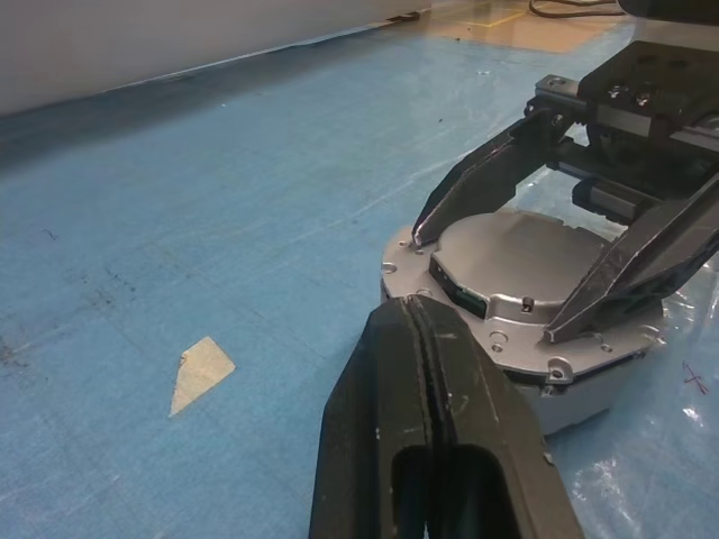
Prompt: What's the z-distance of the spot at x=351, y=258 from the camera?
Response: 9.1 inches

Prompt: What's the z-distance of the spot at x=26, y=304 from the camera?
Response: 8.5 inches

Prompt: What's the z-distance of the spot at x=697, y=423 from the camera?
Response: 5.9 inches

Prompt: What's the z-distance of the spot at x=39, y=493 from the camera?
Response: 5.5 inches

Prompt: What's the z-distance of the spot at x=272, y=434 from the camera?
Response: 6.1 inches

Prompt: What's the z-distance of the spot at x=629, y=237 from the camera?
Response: 4.7 inches

